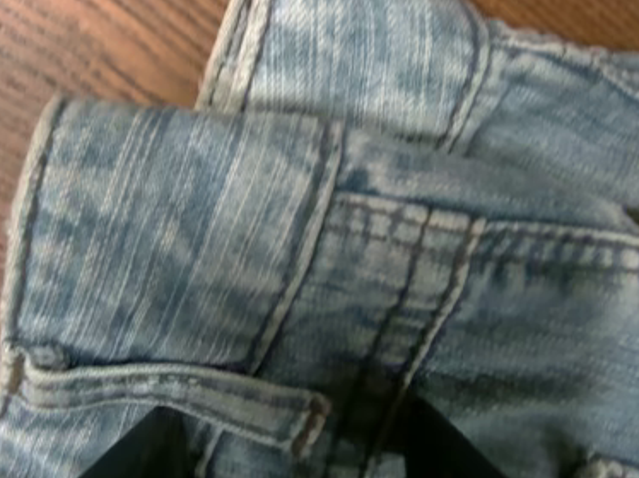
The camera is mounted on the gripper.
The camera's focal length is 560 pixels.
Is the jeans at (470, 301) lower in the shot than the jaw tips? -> no
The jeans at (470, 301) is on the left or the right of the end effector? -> right
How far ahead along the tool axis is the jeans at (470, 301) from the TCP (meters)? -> 0.012 meters
